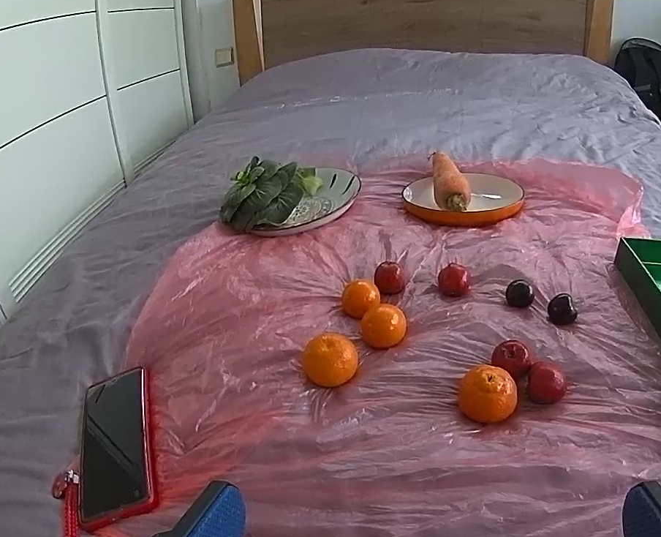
Q: Give the depth of point [191, 11] relative to the camera.
Options: 174.2cm | 60.8cm | 86.3cm | 122.6cm
A: 174.2cm
Q: Give the depth of point [643, 66] relative to the camera.
Options: 74.9cm | 142.2cm
A: 142.2cm
Q: Give the depth of point [461, 533] relative to the camera.
Options: 4.6cm | 48.8cm | 10.2cm | 22.2cm
A: 22.2cm
Q: Give the depth of point [442, 375] relative to the camera.
Options: 15.5cm | 7.1cm | 33.9cm
A: 33.9cm
Q: Give the depth of point [507, 21] relative to the camera.
Options: 669.4cm | 154.5cm | 321.6cm | 74.2cm
A: 154.5cm
Q: Give the depth of point [489, 331] relative to the camera.
Options: 18.9cm | 37.1cm | 9.7cm | 72.6cm
A: 37.1cm
